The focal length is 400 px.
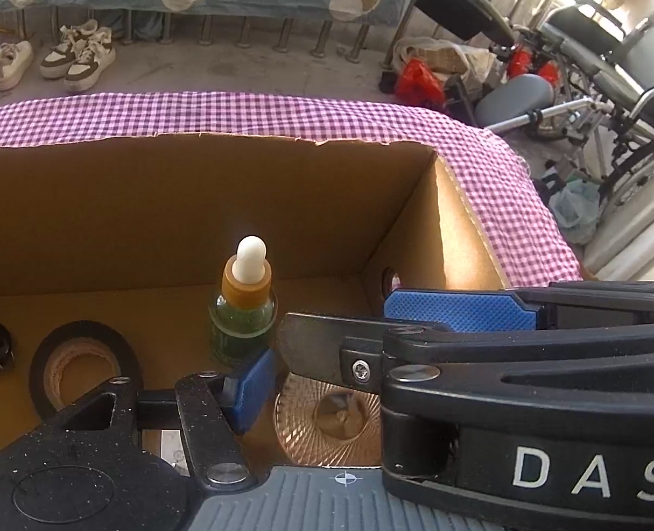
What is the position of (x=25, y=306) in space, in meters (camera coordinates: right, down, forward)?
(-0.182, 0.025, 0.192)

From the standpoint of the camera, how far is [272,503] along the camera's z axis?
0.055 m

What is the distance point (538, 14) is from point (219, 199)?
174.6cm

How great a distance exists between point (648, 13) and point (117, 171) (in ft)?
5.991

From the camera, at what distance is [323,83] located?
1.260 meters

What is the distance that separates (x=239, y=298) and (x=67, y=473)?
4.42 inches

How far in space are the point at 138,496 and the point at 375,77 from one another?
5.013 ft

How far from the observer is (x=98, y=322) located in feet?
0.626

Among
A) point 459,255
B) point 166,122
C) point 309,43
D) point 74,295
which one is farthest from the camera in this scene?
point 309,43

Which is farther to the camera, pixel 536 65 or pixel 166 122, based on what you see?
pixel 536 65

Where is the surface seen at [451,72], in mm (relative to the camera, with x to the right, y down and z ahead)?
(427, -670, 1244)

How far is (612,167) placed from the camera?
0.998 meters

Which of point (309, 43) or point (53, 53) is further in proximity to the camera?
point (309, 43)

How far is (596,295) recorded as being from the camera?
105 mm

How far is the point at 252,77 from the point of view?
117.5 cm

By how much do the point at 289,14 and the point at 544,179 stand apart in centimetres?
97.3

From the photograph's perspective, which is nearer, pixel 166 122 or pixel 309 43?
pixel 166 122

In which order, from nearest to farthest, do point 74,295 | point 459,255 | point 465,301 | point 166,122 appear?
point 465,301 < point 459,255 < point 74,295 < point 166,122

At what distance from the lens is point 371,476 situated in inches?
2.50

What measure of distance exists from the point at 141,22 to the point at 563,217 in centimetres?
150.5

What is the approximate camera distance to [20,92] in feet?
2.927

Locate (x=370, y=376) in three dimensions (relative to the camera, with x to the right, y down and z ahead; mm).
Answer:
(9, 25, 87)

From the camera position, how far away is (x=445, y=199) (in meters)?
0.184
